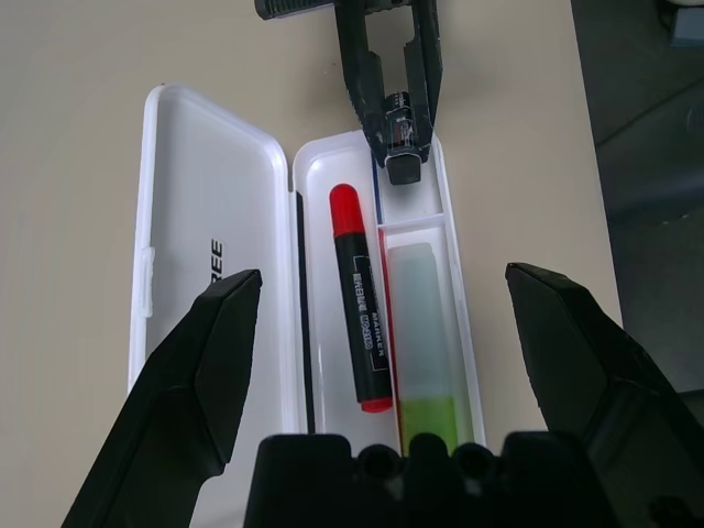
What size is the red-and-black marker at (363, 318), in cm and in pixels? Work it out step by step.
Physical size ≈ 12.4 cm
Edge pixels: (344, 185), (377, 412)
Apparent size = sqrt((377 - 344)^2 + (412 - 185)^2) = 229 px
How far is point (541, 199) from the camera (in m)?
0.225
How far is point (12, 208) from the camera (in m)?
0.335
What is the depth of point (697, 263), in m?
0.870
